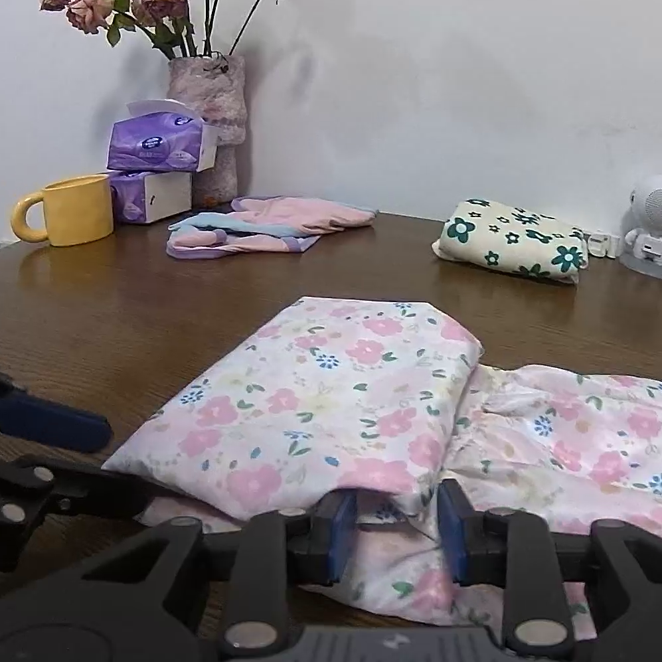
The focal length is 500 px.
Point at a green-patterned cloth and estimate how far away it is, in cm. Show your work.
Position in the image: (496, 236)
Edges: (444, 224), (587, 256)
Size in the image = √((587 − 444)² + (256 − 224)²) = 147 px
Physical size ≈ 14.5 cm
Distance from the camera = focal length × physical size / size in the image = 500 × 14.5 / 147 = 49.3 cm
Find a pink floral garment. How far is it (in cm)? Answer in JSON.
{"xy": [340, 392], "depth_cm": 20.4}
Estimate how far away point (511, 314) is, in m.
0.40
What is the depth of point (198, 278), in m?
0.42
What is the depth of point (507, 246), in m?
0.47
